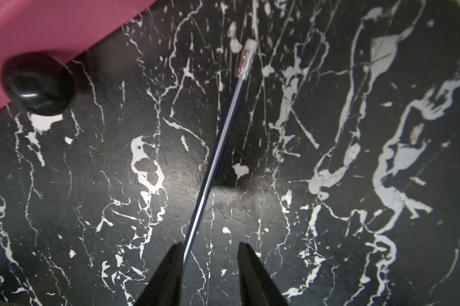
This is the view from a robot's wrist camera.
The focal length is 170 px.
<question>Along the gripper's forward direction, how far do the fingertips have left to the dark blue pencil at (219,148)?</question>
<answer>Roughly 0.044 meters.</answer>
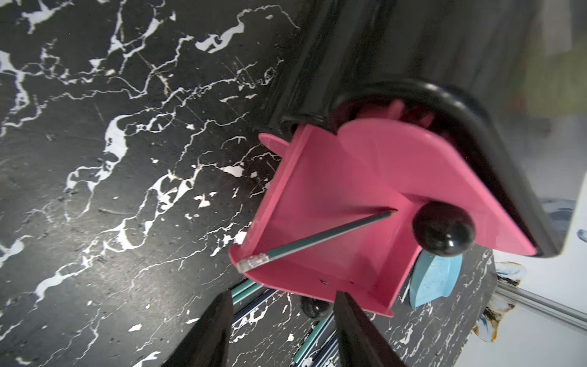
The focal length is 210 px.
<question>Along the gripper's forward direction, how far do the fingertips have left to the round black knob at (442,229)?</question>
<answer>Roughly 0.034 meters.</answer>
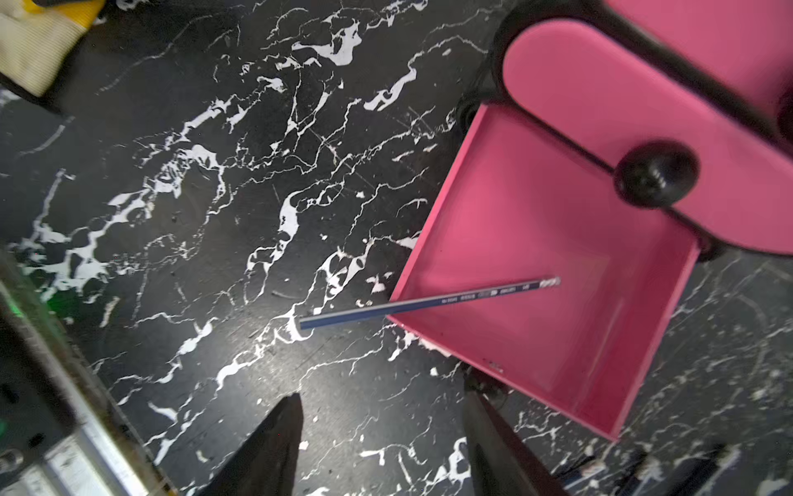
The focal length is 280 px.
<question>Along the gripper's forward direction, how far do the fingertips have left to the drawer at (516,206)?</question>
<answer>Roughly 0.145 meters.</answer>
